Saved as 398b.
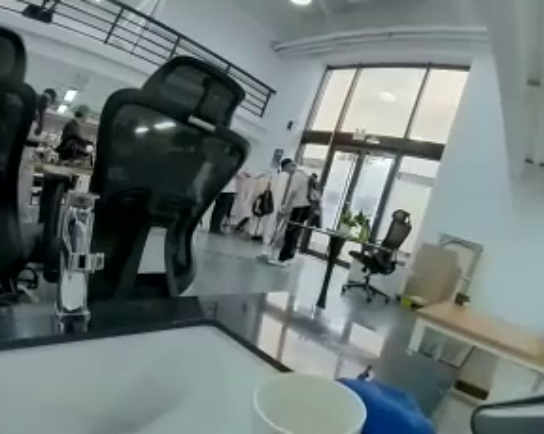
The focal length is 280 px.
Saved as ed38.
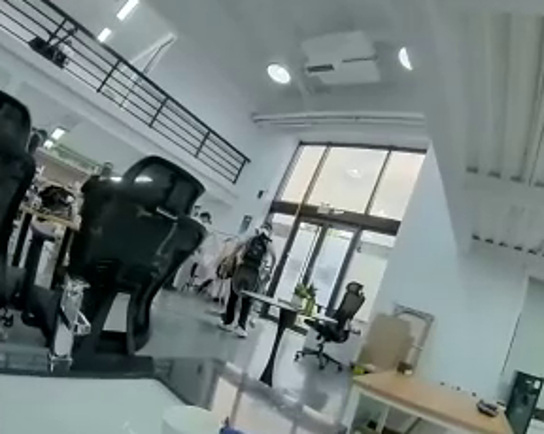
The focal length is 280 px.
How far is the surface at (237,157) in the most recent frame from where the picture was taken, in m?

7.09

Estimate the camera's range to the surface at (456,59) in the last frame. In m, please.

1.54

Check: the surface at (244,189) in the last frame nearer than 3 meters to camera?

No

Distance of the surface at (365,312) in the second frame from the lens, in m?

4.42

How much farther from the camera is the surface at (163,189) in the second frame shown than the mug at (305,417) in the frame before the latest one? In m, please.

0.98

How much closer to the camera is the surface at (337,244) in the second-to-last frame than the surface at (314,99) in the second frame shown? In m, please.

4.29

